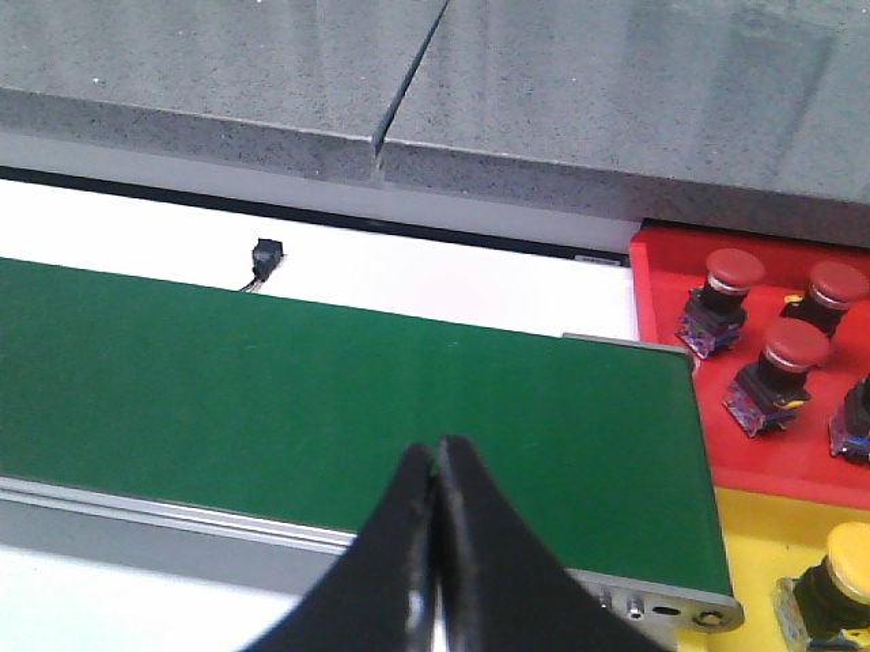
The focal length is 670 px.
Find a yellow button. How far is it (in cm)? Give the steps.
Position in the image: (850, 537)
Opposite edges: (848, 523), (848, 596)
Size in pixels = 596 - 523 = 73 px
Actual size: about 3.3 cm
Distance = focal length * actual size / size in pixels = 670 * 3.3 / 73 = 30.3 cm
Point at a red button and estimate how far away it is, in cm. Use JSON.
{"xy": [736, 268], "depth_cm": 45.3}
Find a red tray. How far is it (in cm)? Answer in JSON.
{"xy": [790, 462], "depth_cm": 43.0}
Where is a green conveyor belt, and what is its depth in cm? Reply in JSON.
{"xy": [264, 406], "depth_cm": 35.8}
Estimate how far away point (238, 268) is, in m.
0.55
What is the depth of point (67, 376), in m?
0.37
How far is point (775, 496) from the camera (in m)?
0.38
